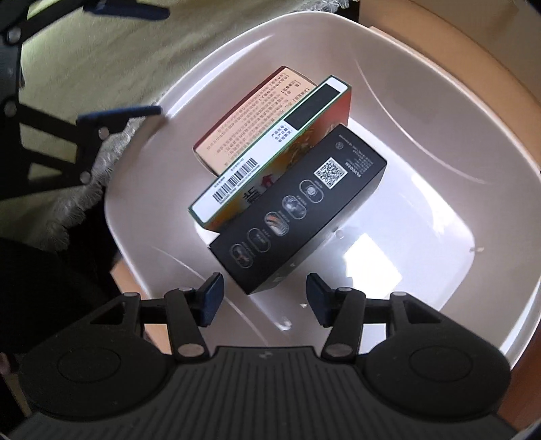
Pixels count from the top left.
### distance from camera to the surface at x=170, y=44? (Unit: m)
0.329 m

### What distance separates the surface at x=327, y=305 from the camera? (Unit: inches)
3.9 in

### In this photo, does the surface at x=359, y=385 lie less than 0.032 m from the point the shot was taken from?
nope

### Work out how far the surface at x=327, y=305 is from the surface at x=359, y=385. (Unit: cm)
5.5 cm

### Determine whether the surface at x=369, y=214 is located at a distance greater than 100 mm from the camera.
yep

